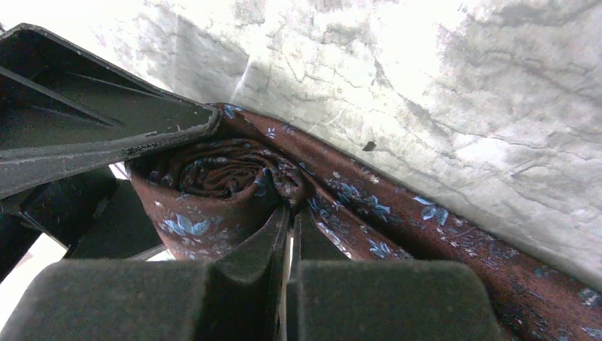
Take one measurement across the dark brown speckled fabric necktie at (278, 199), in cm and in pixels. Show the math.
Actual span ~ 14.3 cm
Opposite edges: (128, 164), (531, 258)
Apparent span = sqrt((531 - 128)**2 + (258 - 164)**2) = 414 px
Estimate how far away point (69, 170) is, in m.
0.109
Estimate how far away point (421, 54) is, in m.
0.072
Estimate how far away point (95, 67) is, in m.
0.125
